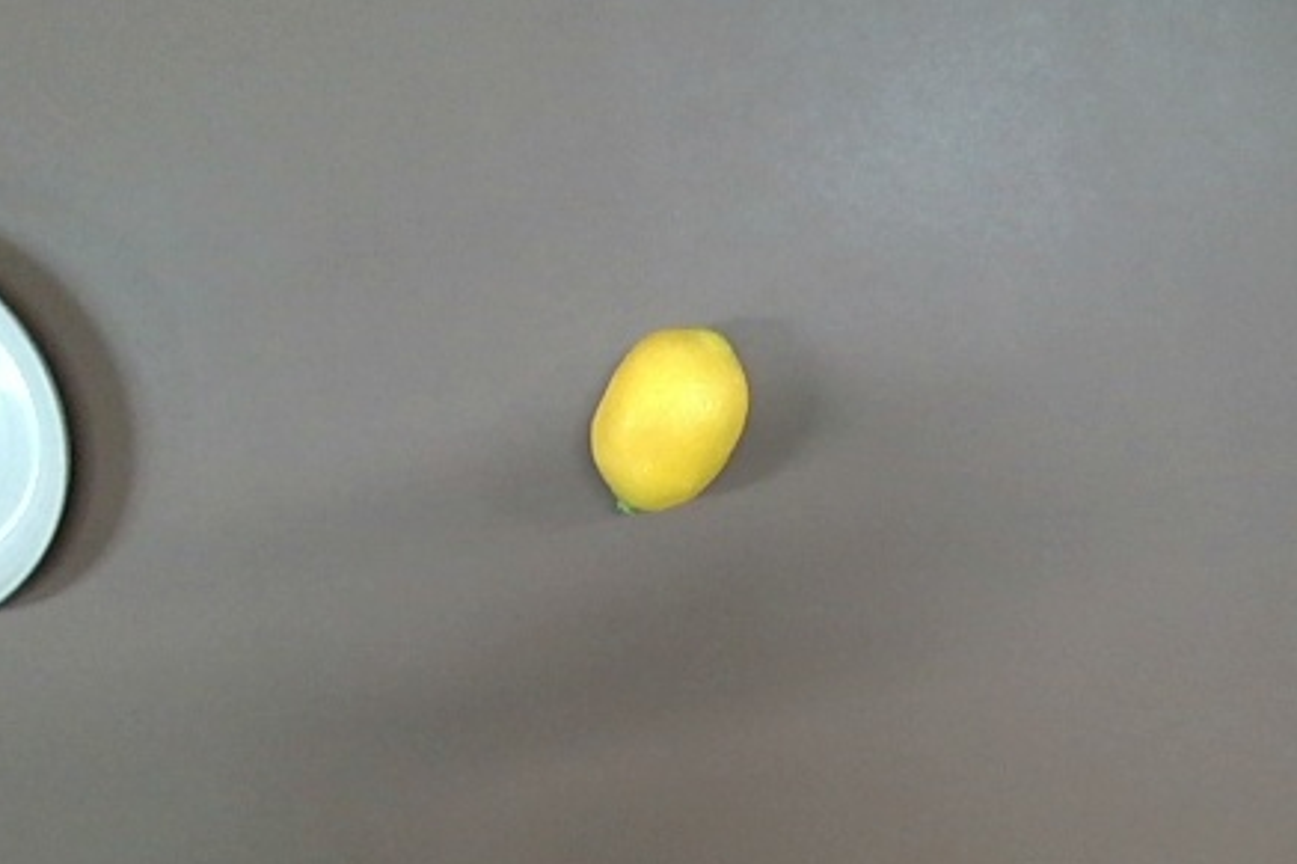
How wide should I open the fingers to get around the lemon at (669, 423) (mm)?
66
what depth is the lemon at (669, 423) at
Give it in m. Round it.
0.49
